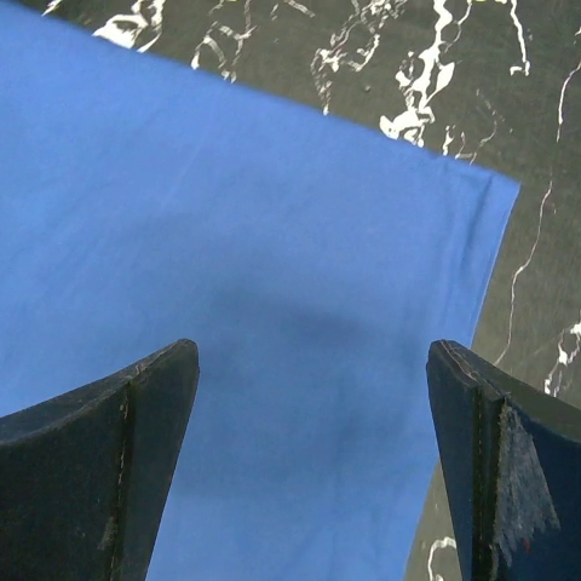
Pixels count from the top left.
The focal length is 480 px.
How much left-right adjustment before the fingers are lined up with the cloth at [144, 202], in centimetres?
8.0 centimetres left
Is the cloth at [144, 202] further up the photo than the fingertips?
Yes
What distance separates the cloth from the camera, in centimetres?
Around 22.0 centimetres
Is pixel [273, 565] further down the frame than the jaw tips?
Yes
